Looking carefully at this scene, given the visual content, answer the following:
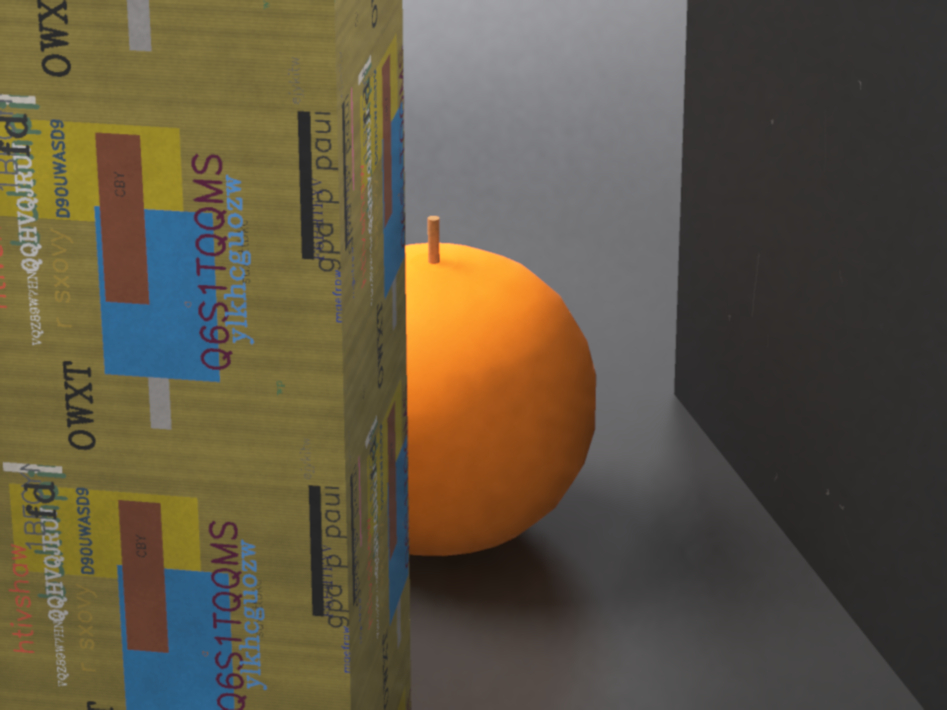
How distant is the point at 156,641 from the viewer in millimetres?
491

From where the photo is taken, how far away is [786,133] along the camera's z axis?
0.596 metres

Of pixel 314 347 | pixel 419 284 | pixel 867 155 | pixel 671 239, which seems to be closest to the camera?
pixel 314 347

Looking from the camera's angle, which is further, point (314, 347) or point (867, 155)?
point (867, 155)

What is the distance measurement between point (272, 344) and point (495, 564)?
0.535ft

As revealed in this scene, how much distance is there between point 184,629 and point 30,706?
0.114ft

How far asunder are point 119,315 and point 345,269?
0.128 feet

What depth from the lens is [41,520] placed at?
48.4cm

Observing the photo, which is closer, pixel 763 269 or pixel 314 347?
pixel 314 347

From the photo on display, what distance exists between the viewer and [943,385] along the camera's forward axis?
1.748ft

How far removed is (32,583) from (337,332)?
0.077m

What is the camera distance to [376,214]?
483 millimetres

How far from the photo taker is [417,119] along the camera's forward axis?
863mm

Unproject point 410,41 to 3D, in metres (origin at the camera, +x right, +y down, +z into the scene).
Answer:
(-0.021, -0.104, 0.929)

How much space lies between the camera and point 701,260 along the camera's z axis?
658mm

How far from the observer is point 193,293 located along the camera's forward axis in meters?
0.461

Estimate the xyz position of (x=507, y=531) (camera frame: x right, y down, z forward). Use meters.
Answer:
(0.007, 0.038, 0.599)

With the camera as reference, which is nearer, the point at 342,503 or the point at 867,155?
the point at 342,503

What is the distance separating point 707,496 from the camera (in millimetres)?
642

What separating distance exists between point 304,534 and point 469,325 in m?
0.116

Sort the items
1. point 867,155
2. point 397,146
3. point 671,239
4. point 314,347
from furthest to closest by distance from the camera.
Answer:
point 671,239 > point 867,155 > point 397,146 > point 314,347

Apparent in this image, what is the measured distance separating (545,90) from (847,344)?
12.80 inches

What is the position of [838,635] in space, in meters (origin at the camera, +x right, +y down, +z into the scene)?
(0.077, 0.059, 0.587)
